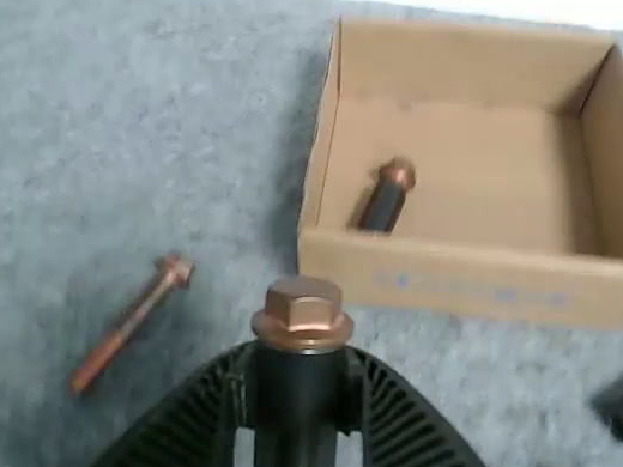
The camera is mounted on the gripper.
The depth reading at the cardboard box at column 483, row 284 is 9.0 inches.
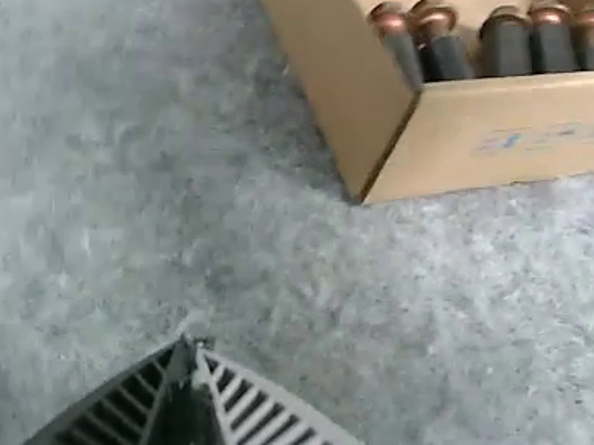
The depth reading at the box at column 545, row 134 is 9.5 inches.
